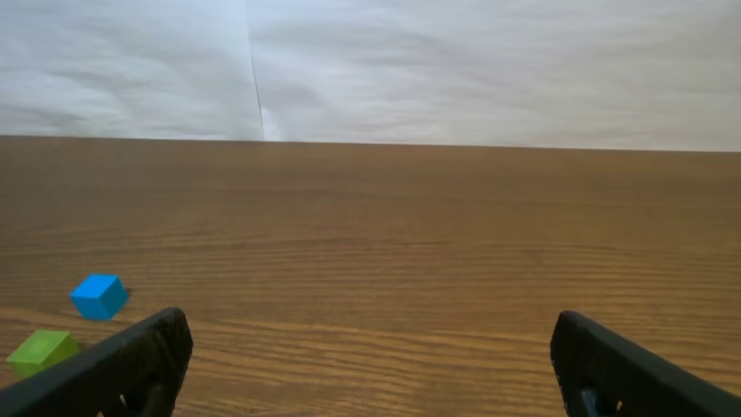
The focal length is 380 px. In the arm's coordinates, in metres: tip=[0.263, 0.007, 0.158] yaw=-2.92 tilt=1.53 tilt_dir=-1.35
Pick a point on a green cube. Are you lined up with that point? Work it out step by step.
Green cube: at (50, 346)
Where the gripper would land if lowered vertically: below the picture
Offset right in the picture ≈ -0.227 m
Offset up in the picture ≈ 0.107 m
Picture right, in the arm's axes = (cos(yaw), sin(yaw)) = (cos(-2.92), sin(-2.92)) = (-0.976, -0.220)
Picture up, in the arm's axes = (-sin(yaw), cos(yaw)) = (0.220, -0.976)
Move = offset right × picture right + offset up × picture up = -0.227 × (-0.976, -0.220) + 0.107 × (0.220, -0.976) = (0.245, -0.054) m
New position = tip + move = (0.263, 0.007) + (0.245, -0.054) = (0.508, -0.047) m
Distance to move = √(0.245² + (-0.054)²) = 0.251 m
Lined up (within 0.02 m)? 0.251 ≥ 0.02, so no
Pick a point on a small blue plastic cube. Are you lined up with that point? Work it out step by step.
Small blue plastic cube: at (98, 297)
Where the gripper would land if lowered vertically: below the picture
Offset right in the picture ≈ -0.227 m
Offset up in the picture ≈ 0.159 m
Picture right, in the arm's axes = (cos(yaw), sin(yaw)) = (cos(-2.92), sin(-2.92)) = (-0.976, -0.220)
Picture up, in the arm's axes = (-sin(yaw), cos(yaw)) = (0.220, -0.976)
Move = offset right × picture right + offset up × picture up = -0.227 × (-0.976, -0.220) + 0.159 × (0.220, -0.976) = (0.257, -0.105) m
New position = tip + move = (0.263, 0.007) + (0.257, -0.105) = (0.520, -0.098) m
Distance to move = √(0.257² + (-0.105)²) = 0.278 m
Lined up (within 0.02 m)? 0.278 ≥ 0.02, so no
